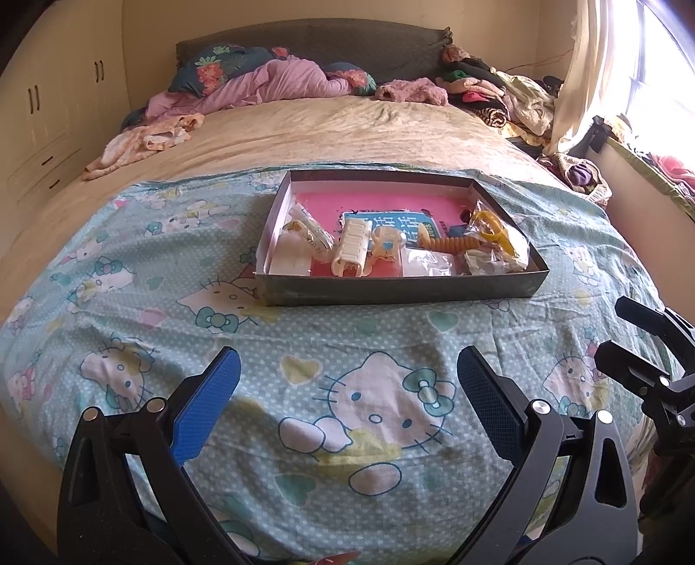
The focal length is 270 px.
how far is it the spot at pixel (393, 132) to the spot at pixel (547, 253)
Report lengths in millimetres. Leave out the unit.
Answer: 561
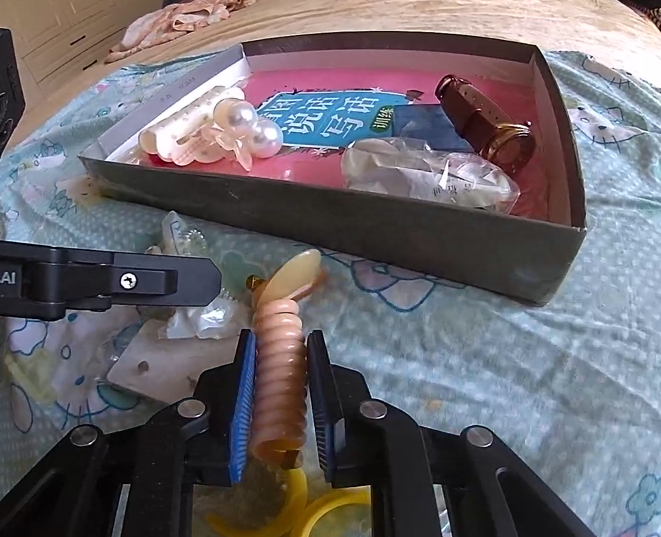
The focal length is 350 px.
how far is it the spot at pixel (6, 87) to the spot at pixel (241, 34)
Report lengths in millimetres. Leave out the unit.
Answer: 544
